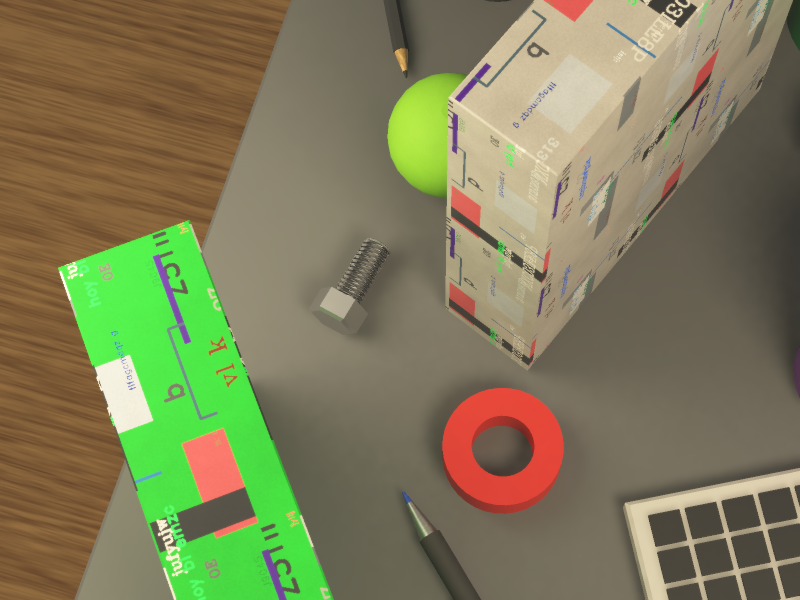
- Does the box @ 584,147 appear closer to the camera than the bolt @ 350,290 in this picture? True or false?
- True
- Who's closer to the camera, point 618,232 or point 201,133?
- Point 618,232
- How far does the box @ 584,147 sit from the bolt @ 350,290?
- 25.8 centimeters
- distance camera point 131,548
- 95.6 centimeters
